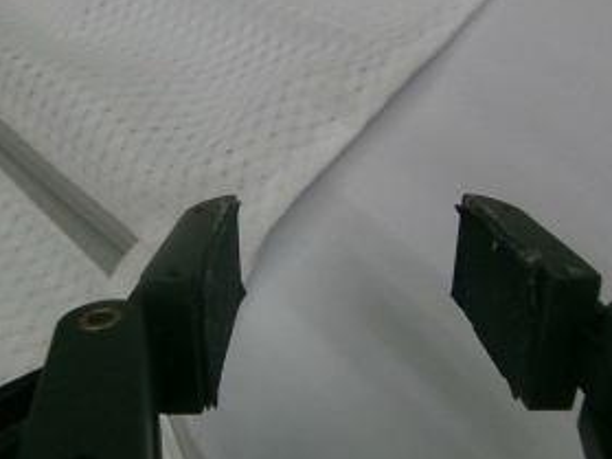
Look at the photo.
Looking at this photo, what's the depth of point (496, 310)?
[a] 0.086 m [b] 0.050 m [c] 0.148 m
a
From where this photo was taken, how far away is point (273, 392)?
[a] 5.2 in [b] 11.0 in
a
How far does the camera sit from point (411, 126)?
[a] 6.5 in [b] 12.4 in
a
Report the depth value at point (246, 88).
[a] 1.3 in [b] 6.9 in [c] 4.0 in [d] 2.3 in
b
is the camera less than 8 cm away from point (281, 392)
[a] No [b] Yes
a
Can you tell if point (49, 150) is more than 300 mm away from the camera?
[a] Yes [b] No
b
